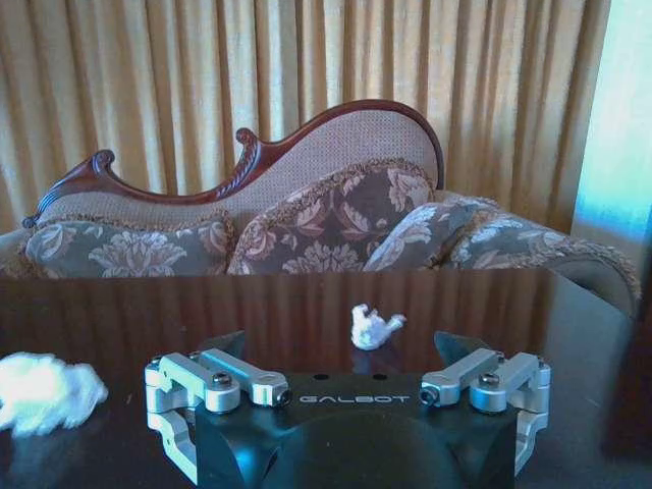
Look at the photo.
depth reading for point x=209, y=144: 6.8 ft
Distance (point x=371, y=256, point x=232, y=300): 3.3 ft
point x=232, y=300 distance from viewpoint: 1.4 ft
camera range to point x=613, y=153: 5.4 ft
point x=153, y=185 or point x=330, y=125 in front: point x=330, y=125
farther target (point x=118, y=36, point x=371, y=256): point x=118, y=36
